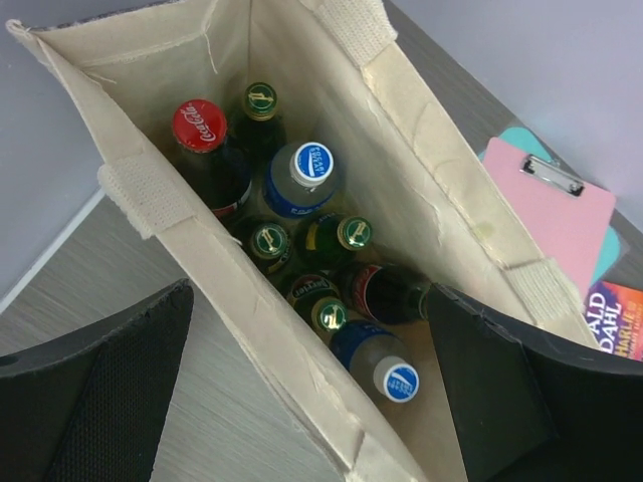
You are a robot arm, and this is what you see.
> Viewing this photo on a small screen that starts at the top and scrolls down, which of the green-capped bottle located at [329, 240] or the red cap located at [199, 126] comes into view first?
The red cap.
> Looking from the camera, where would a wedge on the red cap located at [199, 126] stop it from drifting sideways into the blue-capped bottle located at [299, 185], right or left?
Right.
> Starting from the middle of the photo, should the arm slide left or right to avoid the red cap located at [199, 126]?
Right.
